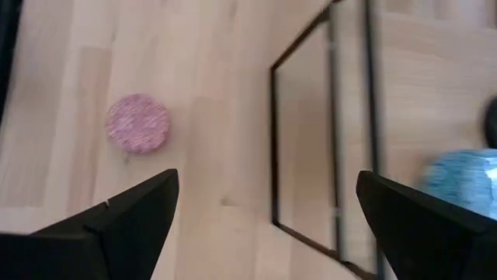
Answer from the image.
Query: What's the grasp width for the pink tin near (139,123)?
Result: 5.9 cm
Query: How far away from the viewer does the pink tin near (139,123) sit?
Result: 25.4 cm
